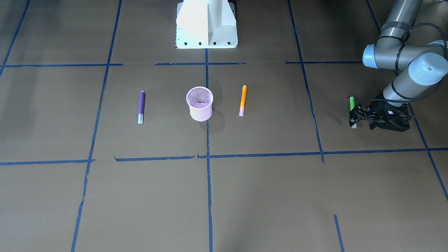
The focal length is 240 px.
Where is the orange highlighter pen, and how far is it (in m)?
(244, 89), 0.945 m
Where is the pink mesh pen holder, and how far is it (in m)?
(199, 99), 0.911 m
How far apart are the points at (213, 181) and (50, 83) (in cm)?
73.2
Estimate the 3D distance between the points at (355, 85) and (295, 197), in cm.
53.9
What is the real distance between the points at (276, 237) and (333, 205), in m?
0.218
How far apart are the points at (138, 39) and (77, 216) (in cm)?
71.1
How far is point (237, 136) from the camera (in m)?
0.875
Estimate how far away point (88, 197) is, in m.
0.764
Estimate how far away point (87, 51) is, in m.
0.995
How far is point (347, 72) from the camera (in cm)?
101.4
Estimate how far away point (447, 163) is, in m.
0.861
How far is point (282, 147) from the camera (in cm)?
86.3
